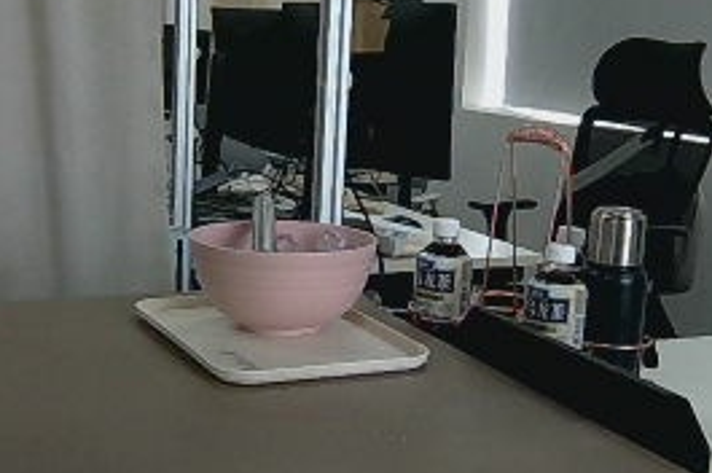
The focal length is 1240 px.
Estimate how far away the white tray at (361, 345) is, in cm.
121.6
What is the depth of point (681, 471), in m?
0.950
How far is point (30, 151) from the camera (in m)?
1.923
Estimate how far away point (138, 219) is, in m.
2.012
